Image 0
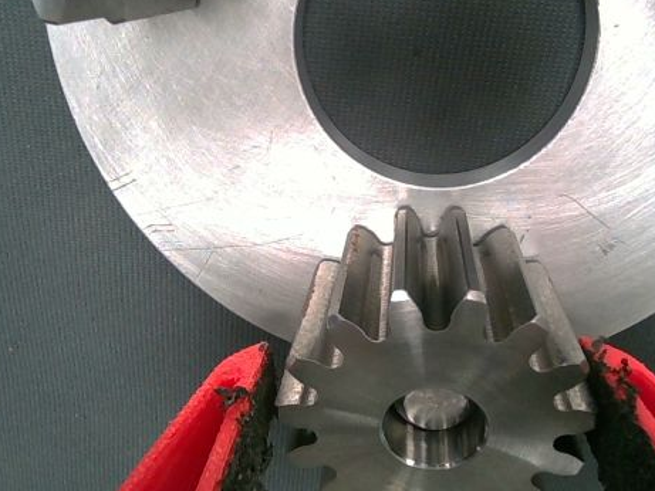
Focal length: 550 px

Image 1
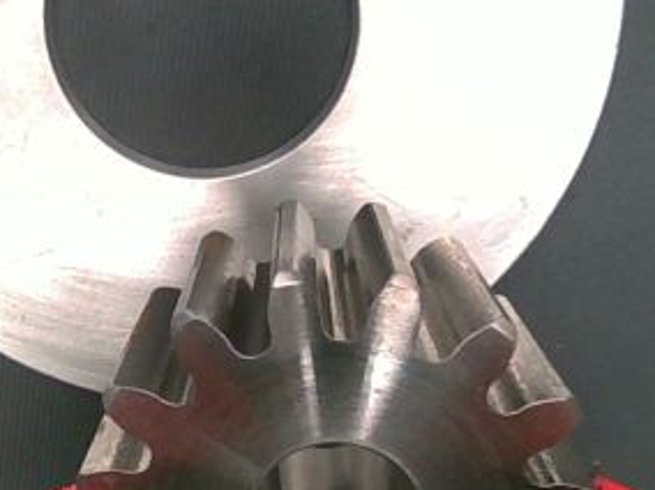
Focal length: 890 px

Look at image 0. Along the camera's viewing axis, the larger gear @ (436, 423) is 3.5 inches out.
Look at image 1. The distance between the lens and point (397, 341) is 3.1 inches.
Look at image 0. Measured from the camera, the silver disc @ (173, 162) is 4.1 inches away.
